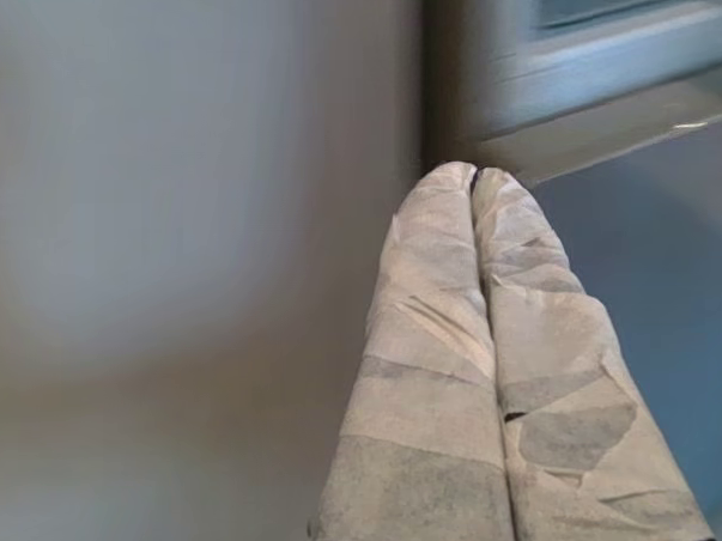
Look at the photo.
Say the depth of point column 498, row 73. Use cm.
53 centimetres.

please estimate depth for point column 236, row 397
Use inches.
24 inches.

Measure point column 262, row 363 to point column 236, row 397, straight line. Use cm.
3 centimetres.

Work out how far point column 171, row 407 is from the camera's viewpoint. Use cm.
58 centimetres.

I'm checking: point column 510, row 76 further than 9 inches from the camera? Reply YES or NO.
YES.

